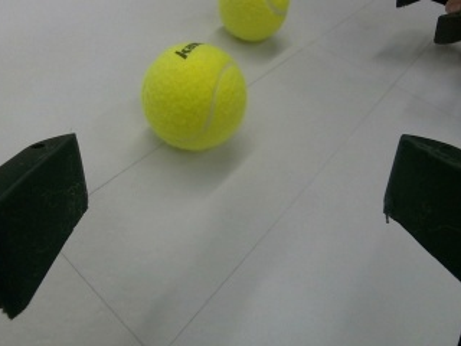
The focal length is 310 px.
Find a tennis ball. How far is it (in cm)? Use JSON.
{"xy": [193, 88], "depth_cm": 16.9}
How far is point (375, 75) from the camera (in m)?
0.307
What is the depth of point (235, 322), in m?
0.151
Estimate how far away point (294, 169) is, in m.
0.217
